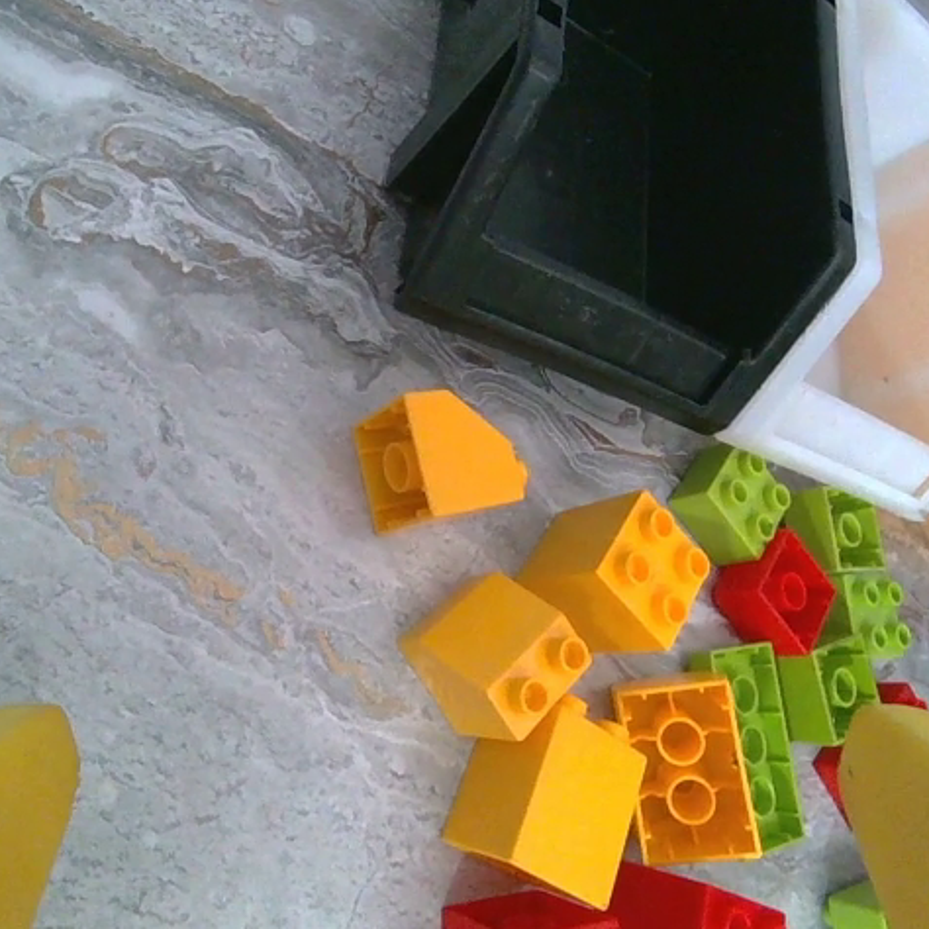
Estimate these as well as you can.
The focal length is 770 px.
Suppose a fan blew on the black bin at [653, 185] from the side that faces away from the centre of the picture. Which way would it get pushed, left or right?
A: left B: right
A
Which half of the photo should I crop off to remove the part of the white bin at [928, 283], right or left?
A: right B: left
A
